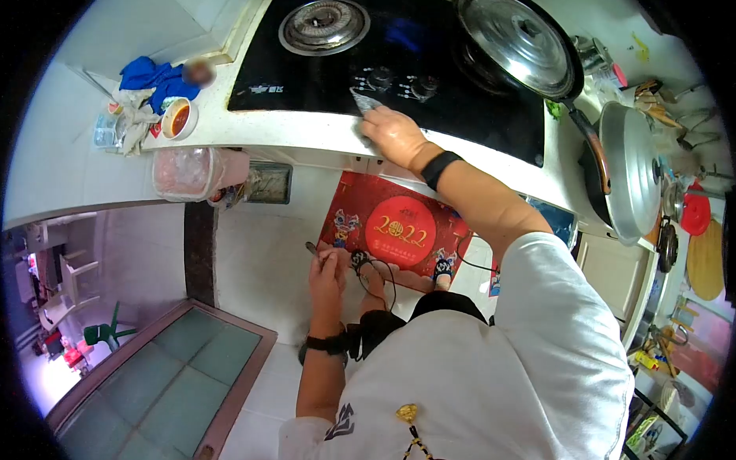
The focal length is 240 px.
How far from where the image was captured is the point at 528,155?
0.472 m

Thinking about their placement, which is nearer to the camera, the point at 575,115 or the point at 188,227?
the point at 575,115

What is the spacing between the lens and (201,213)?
1217 mm

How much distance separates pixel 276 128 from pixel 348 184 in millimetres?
787

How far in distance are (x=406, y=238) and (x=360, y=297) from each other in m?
0.395

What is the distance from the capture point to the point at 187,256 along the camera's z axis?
1.250 metres

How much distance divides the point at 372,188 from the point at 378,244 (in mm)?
288

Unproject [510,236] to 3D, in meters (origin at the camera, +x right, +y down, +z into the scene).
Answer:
(0.180, 0.006, 0.270)

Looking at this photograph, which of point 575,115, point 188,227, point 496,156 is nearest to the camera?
point 575,115

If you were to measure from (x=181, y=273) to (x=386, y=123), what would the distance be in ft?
5.166

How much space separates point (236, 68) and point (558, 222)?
102.4 centimetres

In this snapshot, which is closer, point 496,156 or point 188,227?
point 496,156

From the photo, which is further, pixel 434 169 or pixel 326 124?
pixel 326 124

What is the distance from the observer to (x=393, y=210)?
1247mm

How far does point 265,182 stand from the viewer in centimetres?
117.8

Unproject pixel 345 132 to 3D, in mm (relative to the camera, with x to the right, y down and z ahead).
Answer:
(-45, -195, 454)

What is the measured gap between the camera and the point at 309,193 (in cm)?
117.2

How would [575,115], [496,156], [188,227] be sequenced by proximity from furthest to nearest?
[188,227], [496,156], [575,115]

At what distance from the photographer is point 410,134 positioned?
394mm

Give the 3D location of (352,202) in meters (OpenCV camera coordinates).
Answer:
(-0.078, -0.141, 1.238)

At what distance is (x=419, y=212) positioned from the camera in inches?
49.15

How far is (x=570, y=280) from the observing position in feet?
0.554

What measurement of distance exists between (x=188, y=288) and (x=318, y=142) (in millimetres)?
1475
